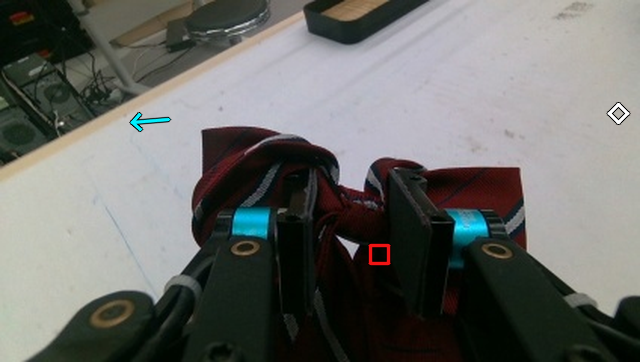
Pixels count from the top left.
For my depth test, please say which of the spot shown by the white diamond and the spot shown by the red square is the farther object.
the spot shown by the white diamond
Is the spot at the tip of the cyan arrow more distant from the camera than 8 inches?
yes
